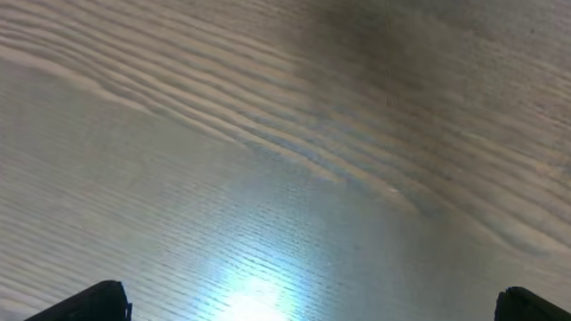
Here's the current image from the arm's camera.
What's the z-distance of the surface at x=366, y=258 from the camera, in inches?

11 in

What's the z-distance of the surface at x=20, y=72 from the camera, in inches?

12 in

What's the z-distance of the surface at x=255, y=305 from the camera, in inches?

12 in

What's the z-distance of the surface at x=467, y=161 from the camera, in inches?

11 in

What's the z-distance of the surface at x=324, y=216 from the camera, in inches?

12 in

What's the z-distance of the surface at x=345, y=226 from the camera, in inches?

11 in

